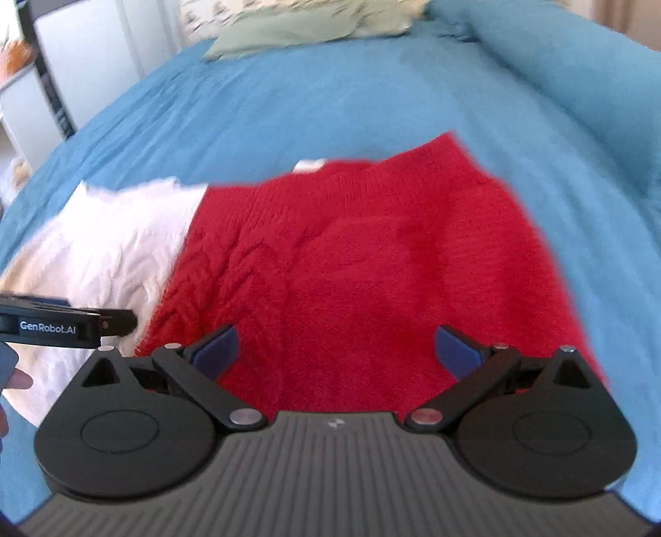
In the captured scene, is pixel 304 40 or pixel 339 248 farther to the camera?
pixel 304 40

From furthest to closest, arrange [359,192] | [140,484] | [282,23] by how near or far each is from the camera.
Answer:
[282,23] → [359,192] → [140,484]

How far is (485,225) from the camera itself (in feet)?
0.644

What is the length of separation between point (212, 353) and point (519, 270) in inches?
7.08

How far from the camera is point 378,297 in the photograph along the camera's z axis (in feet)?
0.601

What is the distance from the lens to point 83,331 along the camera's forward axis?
0.479ft

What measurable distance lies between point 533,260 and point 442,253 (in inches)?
2.50

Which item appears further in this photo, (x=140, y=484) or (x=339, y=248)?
(x=339, y=248)

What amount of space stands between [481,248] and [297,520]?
0.629ft

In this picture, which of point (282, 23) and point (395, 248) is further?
point (282, 23)

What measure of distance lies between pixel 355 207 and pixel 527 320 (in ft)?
0.478

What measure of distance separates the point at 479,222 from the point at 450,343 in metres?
0.117

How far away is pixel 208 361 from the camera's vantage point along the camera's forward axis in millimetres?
100

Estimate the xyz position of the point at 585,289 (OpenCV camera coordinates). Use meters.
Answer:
(0.203, 0.020, 0.191)

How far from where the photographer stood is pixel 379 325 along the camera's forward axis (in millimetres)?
175

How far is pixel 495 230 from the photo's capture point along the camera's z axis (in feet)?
0.629

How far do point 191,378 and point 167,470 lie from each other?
0.113ft

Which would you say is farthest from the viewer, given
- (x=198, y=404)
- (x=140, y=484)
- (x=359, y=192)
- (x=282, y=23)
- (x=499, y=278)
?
(x=282, y=23)

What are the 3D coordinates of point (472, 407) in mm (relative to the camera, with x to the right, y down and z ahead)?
(32, 34, 63)

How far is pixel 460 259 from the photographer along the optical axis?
189mm

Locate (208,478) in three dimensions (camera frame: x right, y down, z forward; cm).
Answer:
(-2.2, 3.6, 4.0)

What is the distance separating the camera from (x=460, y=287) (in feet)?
0.587

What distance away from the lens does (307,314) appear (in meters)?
0.183
